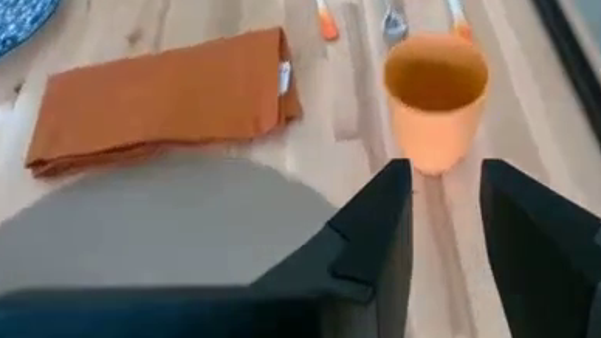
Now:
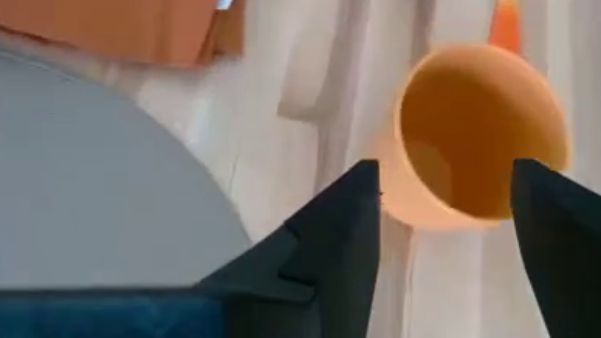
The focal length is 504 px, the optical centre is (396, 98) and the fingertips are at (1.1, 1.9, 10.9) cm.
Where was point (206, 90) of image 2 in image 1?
[289, 140]
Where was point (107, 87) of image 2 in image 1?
[233, 158]
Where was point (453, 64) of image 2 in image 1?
[412, 57]
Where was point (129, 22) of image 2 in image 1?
[234, 117]
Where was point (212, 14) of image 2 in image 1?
[278, 98]
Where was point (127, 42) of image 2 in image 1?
[237, 129]
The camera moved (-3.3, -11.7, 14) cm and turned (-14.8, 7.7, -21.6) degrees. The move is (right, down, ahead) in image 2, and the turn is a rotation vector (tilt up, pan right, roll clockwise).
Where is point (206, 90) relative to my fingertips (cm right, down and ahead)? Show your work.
In image 1: (289, 140)
Lens distortion: small
Corrected for the turn = (289, 140) rotated by (14.8, -7.7, 21.6) degrees = (230, -48)
Parallax in y = -48 - 90 = -138 px
Pixels from centre = -48 - 98 = -146 px
Depth = (focal length · move down - pixels from centre · move ahead) / parallax = (504 · (-11.7) - (-146) · 14) / (-138) = (-5896.8 - (-2044)) / (-138) = -3852.8 / (-138) = 27.9 cm
Right of the camera = (x - centre x) · depth / focal length = (206 - 396) · 27.9 / 504 = -10.5 cm
Down from the camera = (y - centre y) · depth / focal length = (90 - 98) · 27.9 / 504 = -0.4 cm
From the fingertips = (right, down, depth) - fingertips = (-10.5, -0.4, 27.9) - (1.1, 1.9, 10.9) = (-11.6, -2.3, 17.0) cm
Would closing now pinch that exact spot? no
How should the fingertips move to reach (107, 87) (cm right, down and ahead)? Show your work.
In image 1: (233, 158)
Lens distortion: small
Corrected for the turn = (233, 158) rotated by (14.8, -7.7, 21.6) degrees = (165, -53)
Parallax in y = -53 - 87 = -140 px
Pixels from centre = -53 - 98 = -151 px
Depth = (focal length · move down - pixels from centre · move ahead) / parallax = (504 · (-11.7) - (-151) · 14) / (-140) = (-5896.8 - (-2114)) / (-140) = -3782.8 / (-140) = 27.0 cm
Right of the camera ≈ -15.6 cm
Down from the camera ≈ -0.6 cm
From the fingertips = (right, down, depth) - fingertips = (-15.6, -0.6, 27.0) - (1.1, 1.9, 10.9) = (-16.7, -2.5, 16.1) cm
Would closing now pinch that exact spot? no
